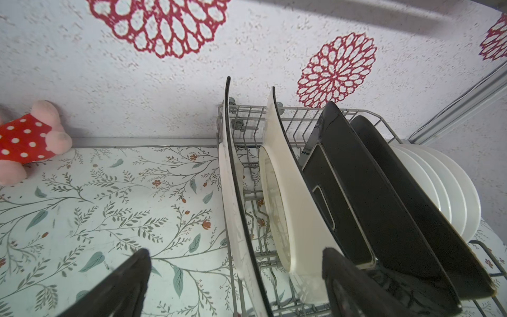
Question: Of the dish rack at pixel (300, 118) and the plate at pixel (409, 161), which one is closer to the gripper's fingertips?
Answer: plate

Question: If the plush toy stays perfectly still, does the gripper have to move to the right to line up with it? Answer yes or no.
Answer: No

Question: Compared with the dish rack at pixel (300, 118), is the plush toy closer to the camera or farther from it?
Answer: closer

